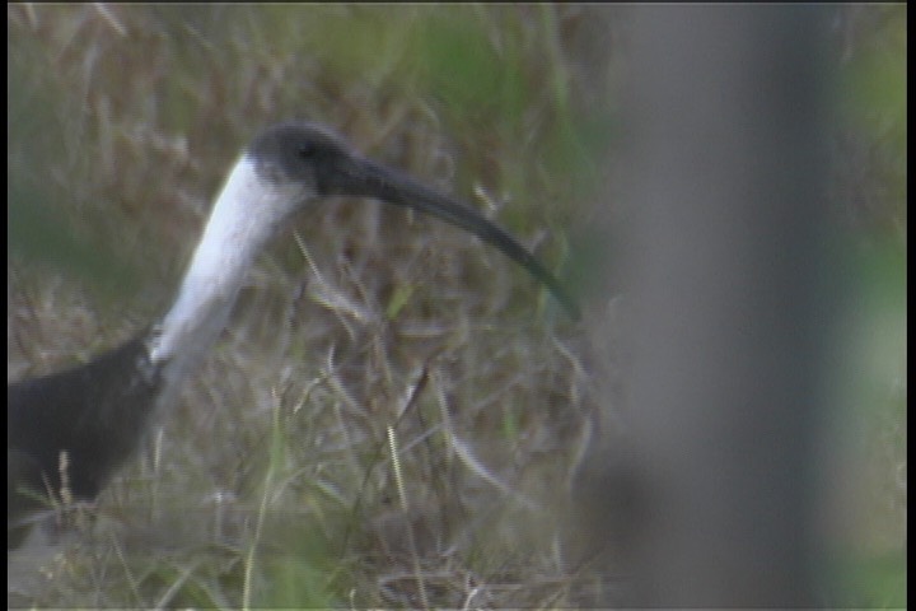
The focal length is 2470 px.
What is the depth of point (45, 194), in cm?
129.6
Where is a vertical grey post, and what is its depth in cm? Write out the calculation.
Location: (723, 301)
Opposite edges: (723, 5), (723, 601)
Size in pixels = 601 − 5 = 596 px
Physical size ≈ 28.0 cm
Depth = focal length × physical size ÷ size in pixels = 2470 × 28.0 ÷ 596 = 116.0 cm
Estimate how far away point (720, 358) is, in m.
1.161
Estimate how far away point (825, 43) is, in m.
1.163
